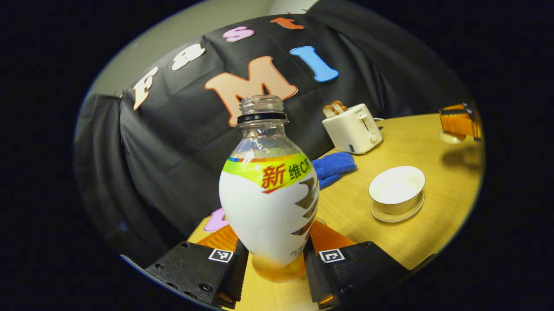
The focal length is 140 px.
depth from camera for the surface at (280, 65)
About 57.0 centimetres
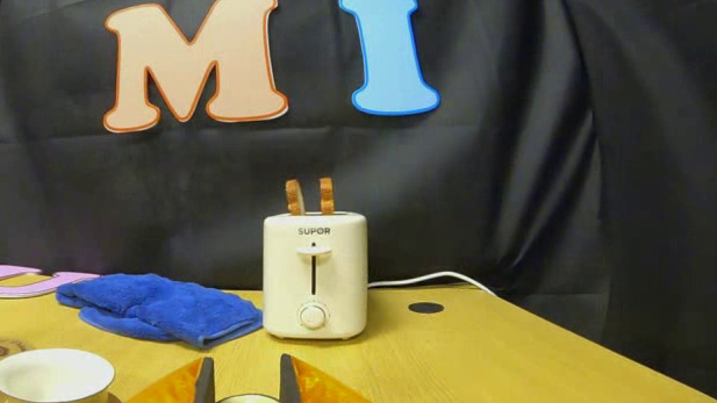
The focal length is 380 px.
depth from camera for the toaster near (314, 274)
About 43.0 centimetres
